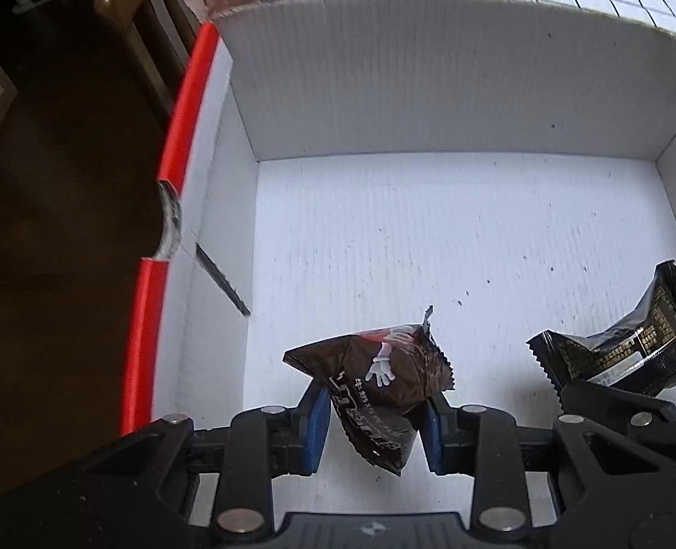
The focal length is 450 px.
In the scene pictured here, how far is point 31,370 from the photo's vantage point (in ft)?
3.193

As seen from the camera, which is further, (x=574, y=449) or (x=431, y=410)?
(x=431, y=410)

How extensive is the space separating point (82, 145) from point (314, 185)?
139.0 cm

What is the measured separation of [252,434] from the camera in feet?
0.301

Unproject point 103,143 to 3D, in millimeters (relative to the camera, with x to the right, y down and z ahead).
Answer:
(-772, -426, 1273)

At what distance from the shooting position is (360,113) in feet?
0.765

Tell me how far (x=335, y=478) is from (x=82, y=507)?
154 mm

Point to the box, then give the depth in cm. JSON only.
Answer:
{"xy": [437, 86], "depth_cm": 21.4}

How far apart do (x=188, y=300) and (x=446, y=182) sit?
6.53 inches

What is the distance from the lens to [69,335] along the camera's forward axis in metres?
1.010

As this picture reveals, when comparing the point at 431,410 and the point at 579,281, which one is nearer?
the point at 431,410

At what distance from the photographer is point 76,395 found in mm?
942

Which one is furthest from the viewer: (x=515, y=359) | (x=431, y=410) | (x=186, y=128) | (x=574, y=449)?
(x=515, y=359)

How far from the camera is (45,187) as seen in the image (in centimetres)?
122.9

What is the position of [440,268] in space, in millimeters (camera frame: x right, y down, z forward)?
(54, -3, 232)

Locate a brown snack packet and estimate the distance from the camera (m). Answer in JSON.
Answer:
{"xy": [377, 392], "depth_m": 0.129}

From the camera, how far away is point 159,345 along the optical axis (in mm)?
122

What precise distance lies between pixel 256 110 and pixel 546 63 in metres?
0.155

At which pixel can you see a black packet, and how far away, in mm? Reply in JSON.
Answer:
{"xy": [627, 347], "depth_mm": 145}

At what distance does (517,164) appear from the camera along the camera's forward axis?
0.254m
